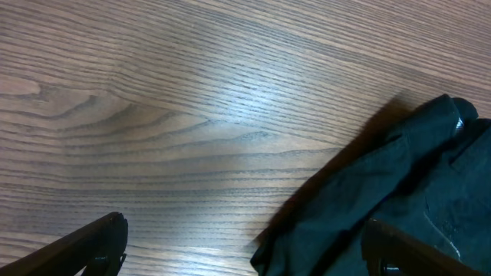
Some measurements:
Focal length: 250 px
Where along the depth axis is the dark fabric at x=401, y=165, counting from the camera? [cm] Answer in JSON.
=> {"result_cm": 23.7}
sideways offset the dark fabric at x=401, y=165 vs gripper
[cm] Answer in JSON. Count right as positive.
=> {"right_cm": 14.9}
